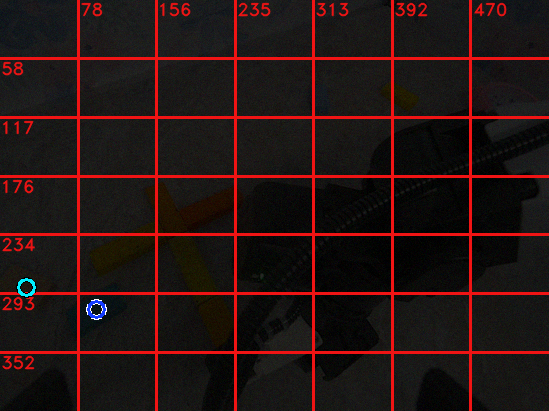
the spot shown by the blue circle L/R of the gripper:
Left
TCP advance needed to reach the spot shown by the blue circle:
9.3in
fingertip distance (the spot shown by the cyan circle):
16.2in
